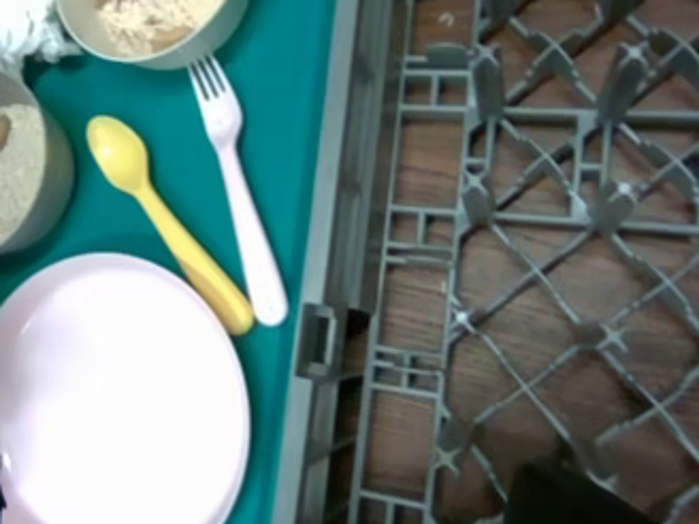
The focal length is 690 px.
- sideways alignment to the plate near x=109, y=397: left: 8.5 cm
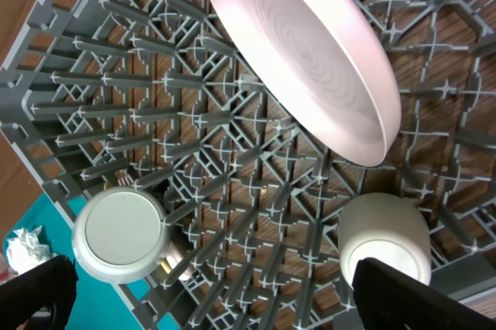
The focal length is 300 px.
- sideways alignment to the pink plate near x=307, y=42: right: 7.9 cm
